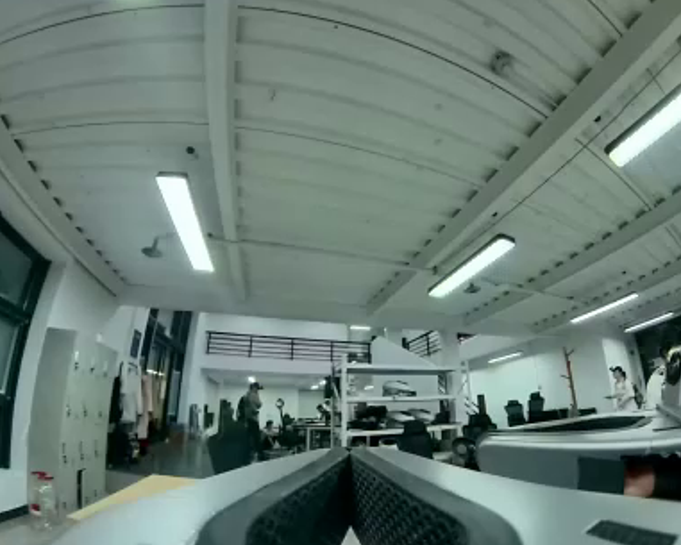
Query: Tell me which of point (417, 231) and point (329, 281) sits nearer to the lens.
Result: point (417, 231)
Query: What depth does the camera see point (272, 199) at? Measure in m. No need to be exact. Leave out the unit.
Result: 2.2
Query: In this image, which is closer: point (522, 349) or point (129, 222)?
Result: point (129, 222)
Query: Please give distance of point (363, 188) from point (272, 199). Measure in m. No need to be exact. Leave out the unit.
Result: 0.7
